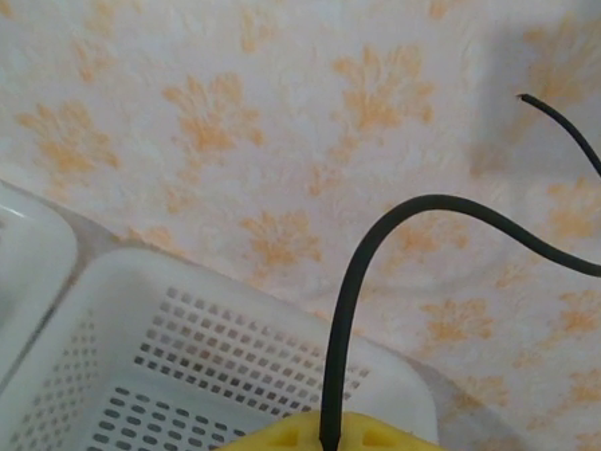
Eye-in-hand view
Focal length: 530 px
**Question:** Estimate how far from the lens point (429,377) is.
**Answer:** Approximately 42.4 cm.

**Question:** Estimate how far from the lens point (388,28) is.
**Answer:** Approximately 25.4 cm.

**Question:** Estimate how far from the lens point (435,116) is.
**Answer:** Approximately 27.9 cm.

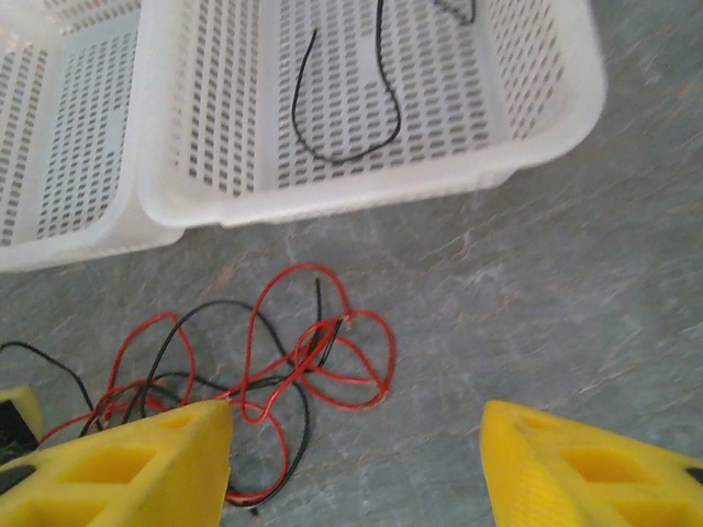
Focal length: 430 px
**Question:** Estimate how far from the lens point (524,122) is.
**Answer:** Approximately 27.0 cm.

**Question:** Estimate how far from the lens point (112,102) is.
**Answer:** Approximately 44.5 cm.

**Question:** Estimate how far from the lens point (356,115) is.
**Answer:** Approximately 35.0 cm.

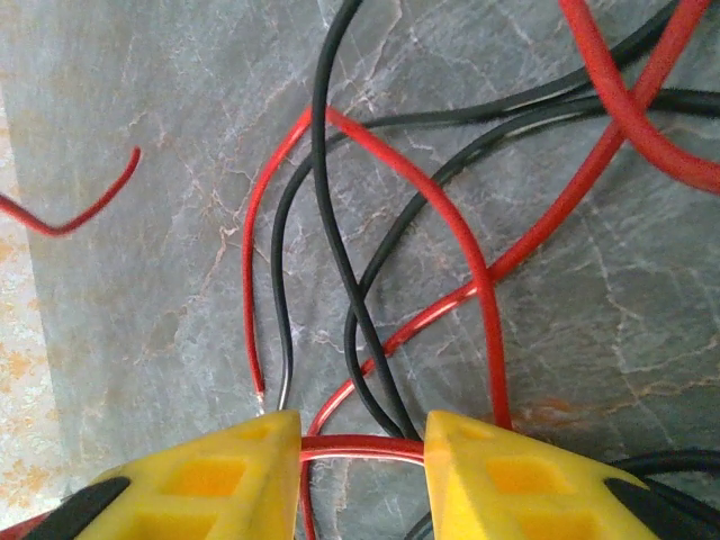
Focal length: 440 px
**Question:** Estimate how far from the lens point (89,226) is.
**Answer:** Approximately 30.1 cm.

**Question:** Estimate how far from the lens point (547,134) is.
**Answer:** Approximately 8.1 cm.

**Question:** Estimate how far from the lens point (270,179) is.
**Answer:** Approximately 14.4 cm.

